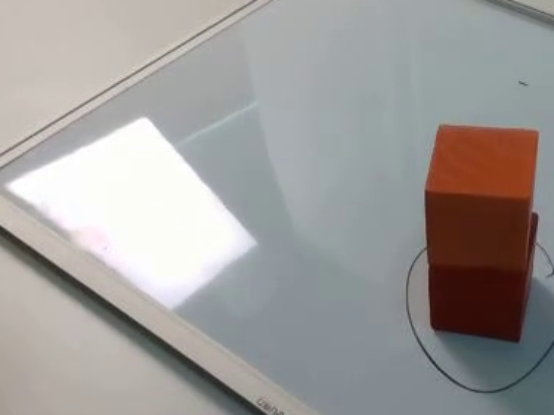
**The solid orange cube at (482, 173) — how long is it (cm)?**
I'd guess 6.7 centimeters.

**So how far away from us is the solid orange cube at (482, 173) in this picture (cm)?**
Approximately 41.8 centimeters.

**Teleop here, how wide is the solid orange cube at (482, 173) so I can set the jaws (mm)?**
About 48 millimeters, judging by the image.

